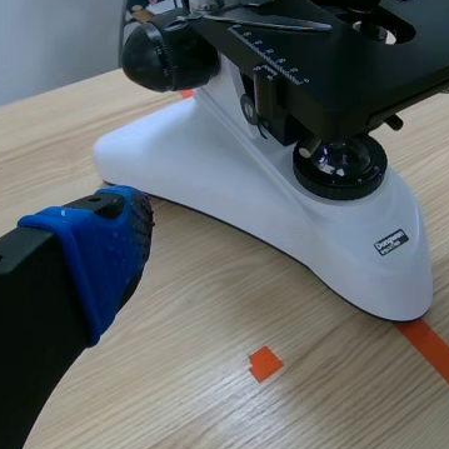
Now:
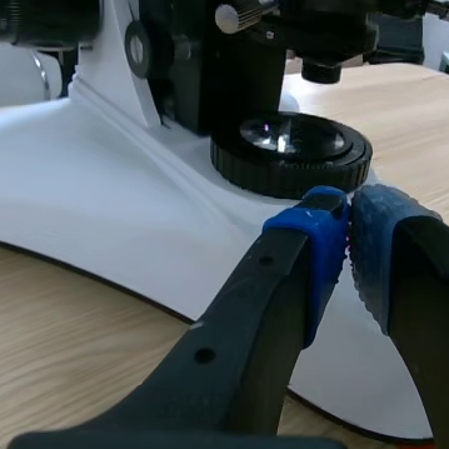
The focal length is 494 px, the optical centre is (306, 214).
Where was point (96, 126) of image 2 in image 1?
[219, 130]
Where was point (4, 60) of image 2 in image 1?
out of view
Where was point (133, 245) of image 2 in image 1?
[251, 214]
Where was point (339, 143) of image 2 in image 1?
[367, 161]
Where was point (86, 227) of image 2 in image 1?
[224, 201]
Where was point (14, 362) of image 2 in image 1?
[195, 273]
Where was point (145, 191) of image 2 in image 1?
[256, 185]
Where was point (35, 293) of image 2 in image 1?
[195, 231]
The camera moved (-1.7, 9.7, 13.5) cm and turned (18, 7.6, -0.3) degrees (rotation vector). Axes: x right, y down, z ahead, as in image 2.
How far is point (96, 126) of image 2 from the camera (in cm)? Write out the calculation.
In image 1: (219, 130)
Lens distortion: small
Without the rotation = (219, 130) rotated by (-18, -7.6, 0.3) degrees = (149, 286)
Disparity in y = 286 - 126 = 160 px
Pixels from centre = 286 - 214 = 72 px
Depth = (focal length · move down - pixels from centre · move ahead) / disparity = (494 · 9.7 - 72 · 13.5) / 160 = (4791.8 - 972) / 160 = 3819.8 / 160 = 23.9 cm
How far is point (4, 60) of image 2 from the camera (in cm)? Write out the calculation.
In image 1: out of view, so can't triangulate
Depth ≈ 120.0 cm
